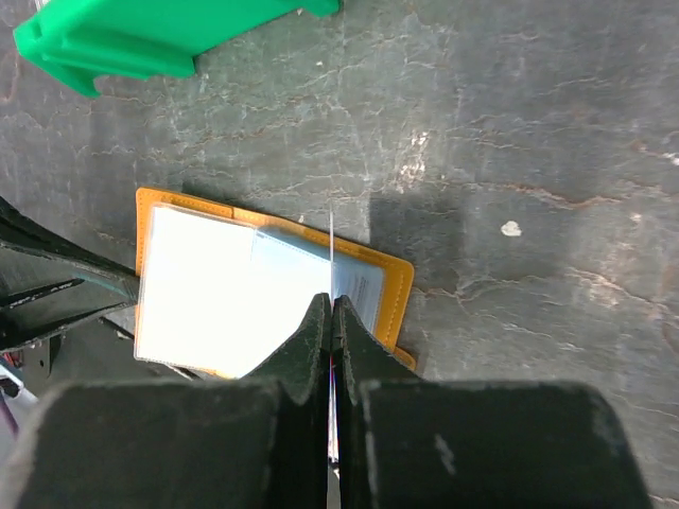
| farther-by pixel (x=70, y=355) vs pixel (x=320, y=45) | 149 millimetres |
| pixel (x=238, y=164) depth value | 223 millimetres |
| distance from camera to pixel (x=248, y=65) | 209 millimetres |
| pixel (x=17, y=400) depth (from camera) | 398 millimetres |
